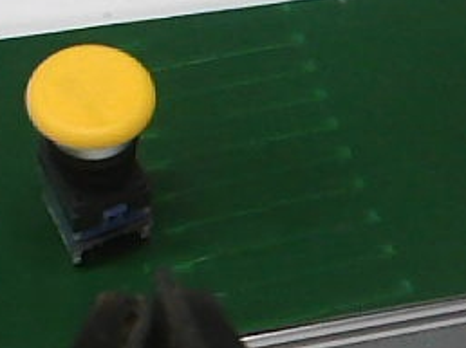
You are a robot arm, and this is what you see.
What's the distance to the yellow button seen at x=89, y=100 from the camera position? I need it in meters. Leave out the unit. 0.252
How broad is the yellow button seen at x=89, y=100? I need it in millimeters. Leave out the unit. 36
